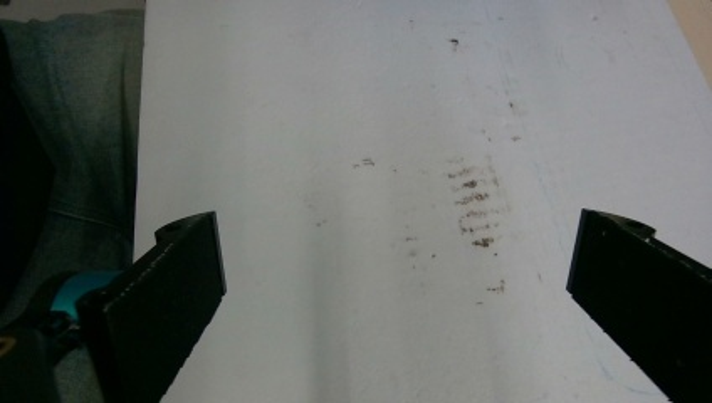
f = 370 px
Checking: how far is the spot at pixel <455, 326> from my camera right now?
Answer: Close to 24.5 cm.
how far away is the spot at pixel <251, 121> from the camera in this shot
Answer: About 27.4 cm from the camera.
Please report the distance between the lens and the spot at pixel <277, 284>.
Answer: It's about 23.9 cm away.
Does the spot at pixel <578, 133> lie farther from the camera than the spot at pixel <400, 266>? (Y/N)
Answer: Y
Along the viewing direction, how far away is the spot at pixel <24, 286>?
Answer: About 28.1 cm from the camera.
